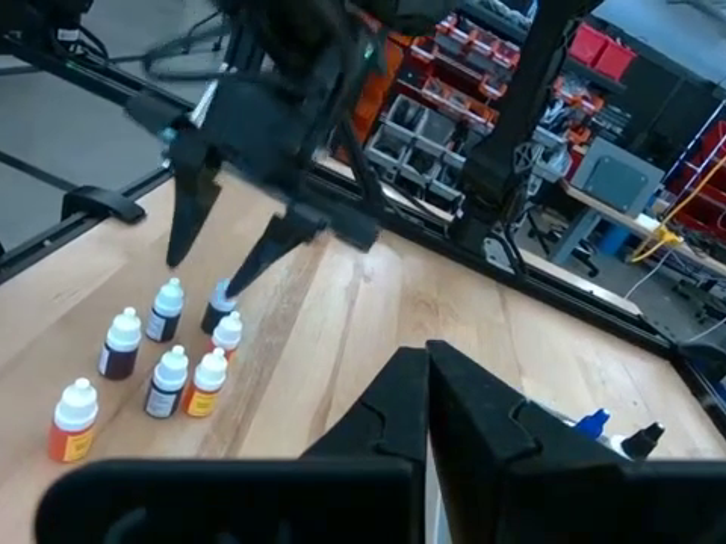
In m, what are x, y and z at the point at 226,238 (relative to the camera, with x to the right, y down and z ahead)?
(-0.133, -0.033, 0.480)

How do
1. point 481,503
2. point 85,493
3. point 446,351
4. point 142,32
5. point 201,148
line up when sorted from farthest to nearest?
1. point 142,32
2. point 201,148
3. point 446,351
4. point 481,503
5. point 85,493

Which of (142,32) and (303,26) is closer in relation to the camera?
(303,26)

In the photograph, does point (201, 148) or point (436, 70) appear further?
point (436, 70)

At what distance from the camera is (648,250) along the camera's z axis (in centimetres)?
222.8

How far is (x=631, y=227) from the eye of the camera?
2.135 m

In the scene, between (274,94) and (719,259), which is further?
(719,259)

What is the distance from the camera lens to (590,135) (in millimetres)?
2074

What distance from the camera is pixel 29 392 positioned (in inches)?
10.62

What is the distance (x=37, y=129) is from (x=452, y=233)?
213.1 cm

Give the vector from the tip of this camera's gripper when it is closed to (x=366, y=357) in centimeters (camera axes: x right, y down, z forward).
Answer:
(-1.0, 5.4, 31.1)

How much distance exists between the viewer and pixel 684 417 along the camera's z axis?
0.575 meters

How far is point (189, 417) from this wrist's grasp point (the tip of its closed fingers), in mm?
235

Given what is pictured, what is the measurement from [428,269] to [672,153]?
4598 mm

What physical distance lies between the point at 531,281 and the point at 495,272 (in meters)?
0.056

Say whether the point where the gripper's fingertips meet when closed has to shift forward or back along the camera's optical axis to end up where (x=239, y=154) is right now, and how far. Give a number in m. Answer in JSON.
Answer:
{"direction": "forward", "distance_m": 0.171}

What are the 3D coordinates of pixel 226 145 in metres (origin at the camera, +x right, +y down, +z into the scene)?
(-0.077, -0.071, 0.279)

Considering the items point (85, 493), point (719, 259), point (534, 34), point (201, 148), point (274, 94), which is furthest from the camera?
point (719, 259)

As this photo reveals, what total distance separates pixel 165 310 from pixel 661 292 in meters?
4.278

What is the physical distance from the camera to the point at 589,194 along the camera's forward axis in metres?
2.153

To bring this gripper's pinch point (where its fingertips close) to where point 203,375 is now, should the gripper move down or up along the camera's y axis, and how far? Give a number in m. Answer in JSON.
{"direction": "down", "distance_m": 0.041}

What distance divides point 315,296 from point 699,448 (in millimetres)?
462

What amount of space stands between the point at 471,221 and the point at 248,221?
0.307 meters

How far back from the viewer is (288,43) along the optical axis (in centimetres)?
28.7

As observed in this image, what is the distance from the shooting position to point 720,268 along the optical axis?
7.269ft

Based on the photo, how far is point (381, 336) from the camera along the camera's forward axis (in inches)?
17.91

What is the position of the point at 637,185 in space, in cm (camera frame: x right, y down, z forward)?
(120.4, -38.1, 210.0)
